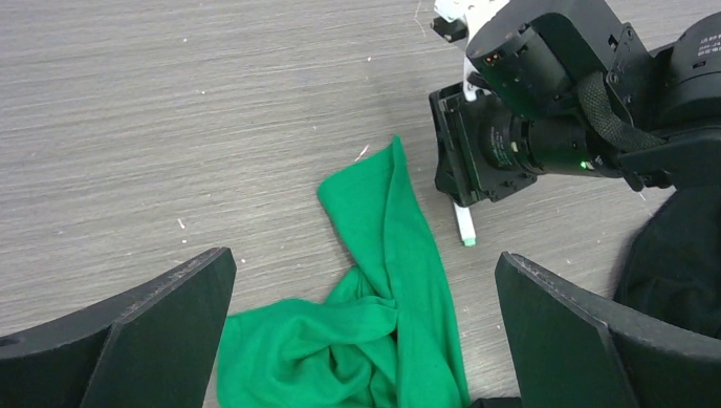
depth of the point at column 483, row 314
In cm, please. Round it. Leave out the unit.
41
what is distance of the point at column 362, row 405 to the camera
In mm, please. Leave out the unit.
350
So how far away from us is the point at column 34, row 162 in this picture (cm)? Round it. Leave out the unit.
42
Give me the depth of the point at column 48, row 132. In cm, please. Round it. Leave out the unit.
43
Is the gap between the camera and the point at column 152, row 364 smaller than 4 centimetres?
No
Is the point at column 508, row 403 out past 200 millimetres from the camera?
Yes
